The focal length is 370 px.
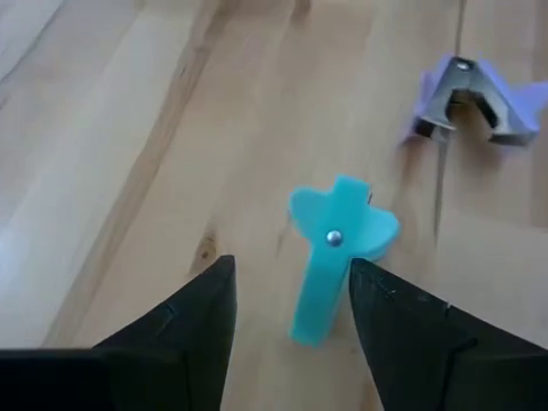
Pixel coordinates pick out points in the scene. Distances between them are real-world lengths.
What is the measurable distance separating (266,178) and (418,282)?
0.075m

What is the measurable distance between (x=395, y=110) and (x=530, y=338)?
10.6cm

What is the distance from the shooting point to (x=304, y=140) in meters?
0.172

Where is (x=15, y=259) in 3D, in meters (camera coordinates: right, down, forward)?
(-0.115, 0.024, 0.158)

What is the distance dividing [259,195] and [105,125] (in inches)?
3.60

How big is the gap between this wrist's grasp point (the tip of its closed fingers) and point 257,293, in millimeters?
39

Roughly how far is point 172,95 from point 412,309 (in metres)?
0.161

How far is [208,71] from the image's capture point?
0.195m

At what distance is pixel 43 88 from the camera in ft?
0.658

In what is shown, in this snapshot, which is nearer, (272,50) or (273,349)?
(273,349)

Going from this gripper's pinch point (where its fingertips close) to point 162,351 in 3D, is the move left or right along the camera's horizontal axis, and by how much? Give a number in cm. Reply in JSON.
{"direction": "left", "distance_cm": 2.3}

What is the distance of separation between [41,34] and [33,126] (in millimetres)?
72

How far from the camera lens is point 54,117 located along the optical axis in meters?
0.191

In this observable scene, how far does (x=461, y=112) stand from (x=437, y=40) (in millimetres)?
45

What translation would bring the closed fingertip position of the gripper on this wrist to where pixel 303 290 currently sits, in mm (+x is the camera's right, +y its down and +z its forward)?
(3, 8, 10)

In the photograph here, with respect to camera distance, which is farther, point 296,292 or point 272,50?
point 272,50

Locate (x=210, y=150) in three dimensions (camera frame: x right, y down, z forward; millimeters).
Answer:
(-30, -26, 174)

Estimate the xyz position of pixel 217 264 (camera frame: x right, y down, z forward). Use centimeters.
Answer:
(-1.6, 1.6, 10.1)

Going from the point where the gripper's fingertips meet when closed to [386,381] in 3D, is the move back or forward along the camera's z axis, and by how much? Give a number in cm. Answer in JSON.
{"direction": "back", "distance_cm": 2.6}

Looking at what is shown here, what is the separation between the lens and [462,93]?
158 mm

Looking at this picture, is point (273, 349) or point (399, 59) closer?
point (273, 349)

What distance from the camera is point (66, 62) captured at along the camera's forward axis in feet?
0.682

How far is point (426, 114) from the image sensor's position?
0.145m

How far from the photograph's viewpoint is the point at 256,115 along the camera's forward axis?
18.0 centimetres

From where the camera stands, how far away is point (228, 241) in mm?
154
